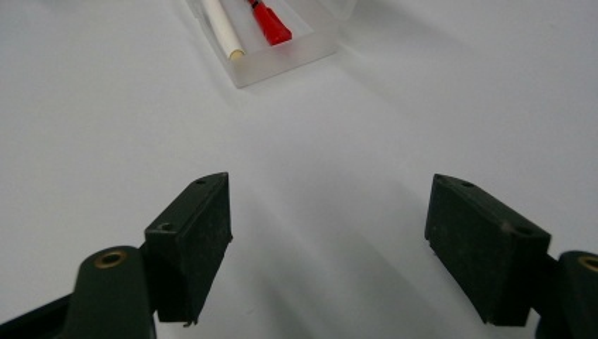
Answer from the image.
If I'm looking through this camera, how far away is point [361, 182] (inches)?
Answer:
Point [361, 182] sits 5.4 in from the camera.
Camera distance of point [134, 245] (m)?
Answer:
Point [134, 245] appears at a camera distance of 0.128 m.
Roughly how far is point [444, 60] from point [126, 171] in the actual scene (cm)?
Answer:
The distance separating point [444, 60] and point [126, 171] is roughly 18.6 cm.
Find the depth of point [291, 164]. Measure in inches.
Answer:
Point [291, 164] lies at roughly 5.7 in from the camera.
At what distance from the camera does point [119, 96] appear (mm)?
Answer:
From the lens, point [119, 96] is about 181 mm away.
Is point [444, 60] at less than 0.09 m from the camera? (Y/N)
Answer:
N
